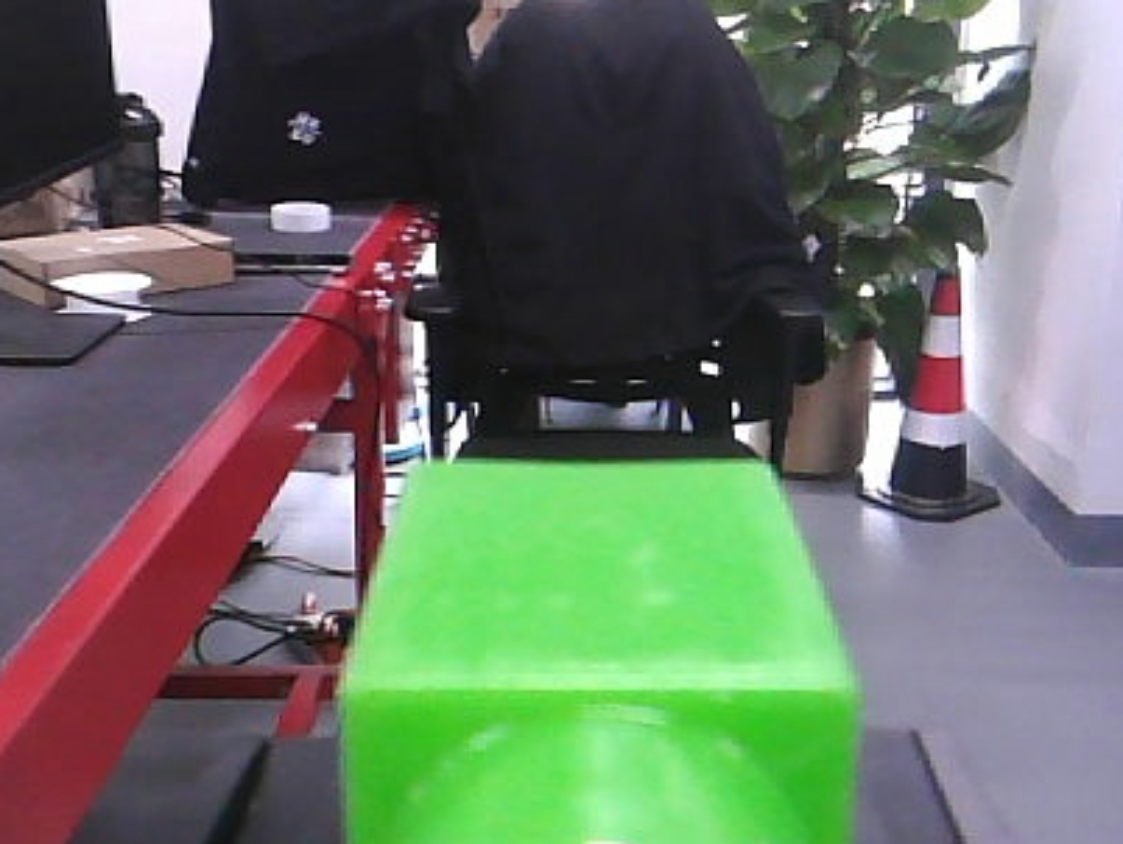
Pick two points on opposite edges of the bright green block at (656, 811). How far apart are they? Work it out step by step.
Real size ≈ 3.3 cm
Edge pixels: (347, 811), (850, 811)
Size in the image = 850 − 347 = 503 px
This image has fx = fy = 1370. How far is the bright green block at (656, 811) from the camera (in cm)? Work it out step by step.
Distance = focal length × real size / size in the image = 1370 × 3.3 / 503 = 9.0 cm
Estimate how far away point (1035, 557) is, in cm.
287.0
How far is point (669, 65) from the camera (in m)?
2.249
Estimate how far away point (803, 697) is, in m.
0.086
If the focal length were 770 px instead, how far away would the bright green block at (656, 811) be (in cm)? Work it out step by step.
Distance = focal length × real size / size in the image = 770 × 3.3 / 503 = 5.1 cm
